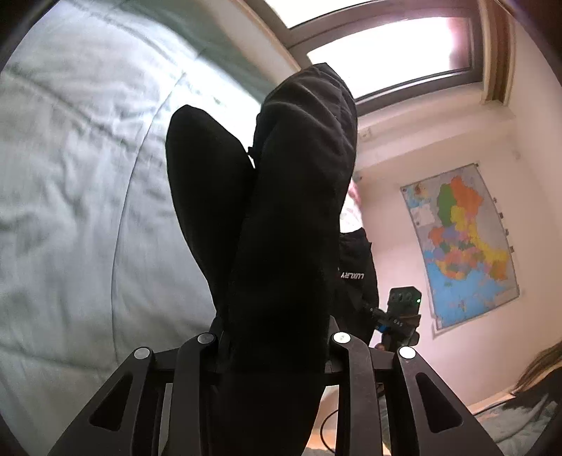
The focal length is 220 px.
1. which of the spot at pixel (430, 322) and the spot at pixel (170, 221) does the camera see from farther away
the spot at pixel (430, 322)
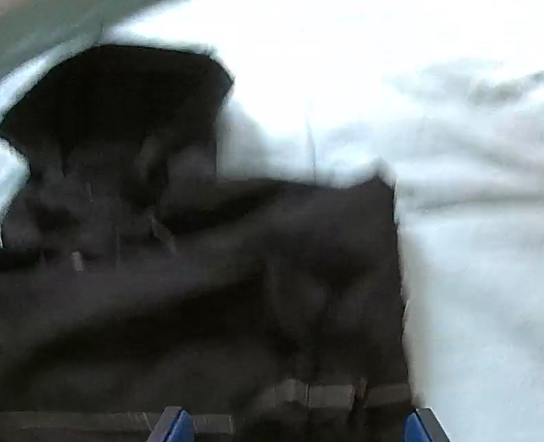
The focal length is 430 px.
2. which of the spot at pixel (461, 359) and the spot at pixel (335, 436) does the camera see from farther away
the spot at pixel (461, 359)
